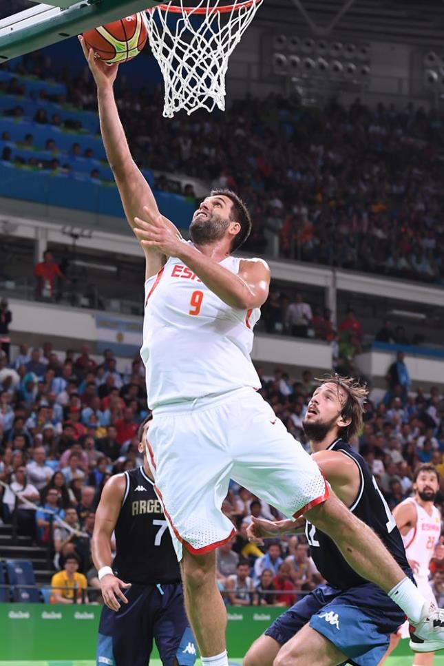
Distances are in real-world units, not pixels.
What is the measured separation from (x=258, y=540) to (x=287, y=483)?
124 cm

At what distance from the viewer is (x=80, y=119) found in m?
23.7

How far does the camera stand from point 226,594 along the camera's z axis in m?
13.2

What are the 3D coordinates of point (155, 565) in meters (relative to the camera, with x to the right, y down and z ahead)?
(-0.42, 1.46, 6.56)

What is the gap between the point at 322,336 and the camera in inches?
915

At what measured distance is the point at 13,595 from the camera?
12352 millimetres

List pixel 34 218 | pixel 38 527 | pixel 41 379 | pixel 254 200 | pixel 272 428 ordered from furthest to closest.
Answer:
pixel 254 200 > pixel 34 218 > pixel 41 379 > pixel 38 527 > pixel 272 428

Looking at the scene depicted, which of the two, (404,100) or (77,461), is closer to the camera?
(77,461)

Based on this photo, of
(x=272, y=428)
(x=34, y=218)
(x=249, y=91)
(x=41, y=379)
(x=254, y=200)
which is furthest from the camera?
(x=249, y=91)

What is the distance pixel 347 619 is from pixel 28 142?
684 inches

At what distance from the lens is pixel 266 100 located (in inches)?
1136

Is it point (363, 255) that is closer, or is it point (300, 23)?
point (363, 255)

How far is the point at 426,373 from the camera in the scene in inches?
953

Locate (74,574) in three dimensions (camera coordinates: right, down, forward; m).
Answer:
(-1.77, 2.91, 12.53)

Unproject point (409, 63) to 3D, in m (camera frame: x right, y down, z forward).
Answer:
(5.81, -8.35, 32.19)

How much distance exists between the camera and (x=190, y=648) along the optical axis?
6.36 m

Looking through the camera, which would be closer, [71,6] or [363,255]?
[71,6]

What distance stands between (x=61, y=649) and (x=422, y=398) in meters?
12.8

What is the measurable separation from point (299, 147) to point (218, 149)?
319cm

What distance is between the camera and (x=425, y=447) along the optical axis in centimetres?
2034

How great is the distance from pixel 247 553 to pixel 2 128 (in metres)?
11.4

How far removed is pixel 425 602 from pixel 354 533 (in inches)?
19.7

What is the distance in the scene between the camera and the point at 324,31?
2873 centimetres
